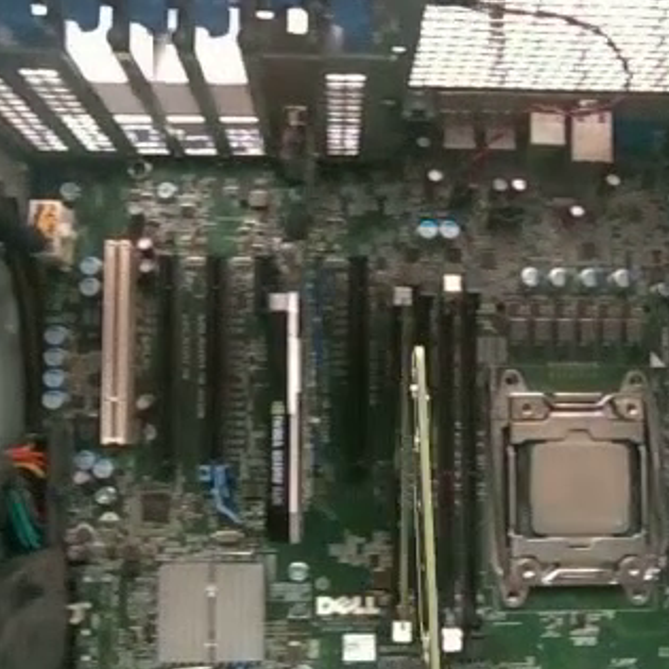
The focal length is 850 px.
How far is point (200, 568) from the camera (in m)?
0.354
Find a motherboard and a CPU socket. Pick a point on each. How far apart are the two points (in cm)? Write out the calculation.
Motherboard: at (243, 313), depth ≈ 36.7 cm
CPU socket: at (568, 451), depth ≈ 36.5 cm
Offset across the image ≈ 15.3 cm
Depth offset = 36.7 − 36.5 = 0.2 cm
Distance = √(offset across the image² + depth offset²) = √(15.3² + 0.2²) = 15.3 cm
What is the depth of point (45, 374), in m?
0.355
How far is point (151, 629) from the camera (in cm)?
35.7
